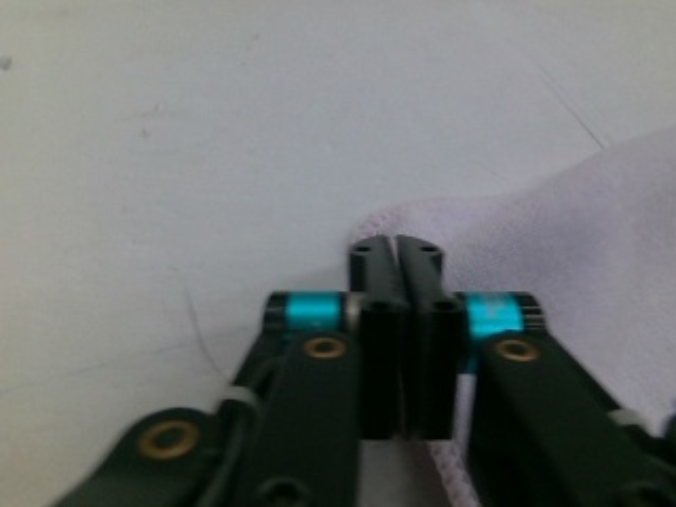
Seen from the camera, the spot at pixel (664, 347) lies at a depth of 11.9 cm.
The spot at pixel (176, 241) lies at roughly 12.1 cm from the camera.
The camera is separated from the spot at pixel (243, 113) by 15.1 cm.
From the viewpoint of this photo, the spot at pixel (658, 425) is 9.3 cm away.
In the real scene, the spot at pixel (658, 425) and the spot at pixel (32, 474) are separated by 12.6 cm, point to point.
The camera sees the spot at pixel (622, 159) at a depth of 15.5 cm.
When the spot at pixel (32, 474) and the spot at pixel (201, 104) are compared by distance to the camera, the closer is the spot at pixel (32, 474).
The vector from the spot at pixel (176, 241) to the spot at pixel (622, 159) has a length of 14.8 cm.
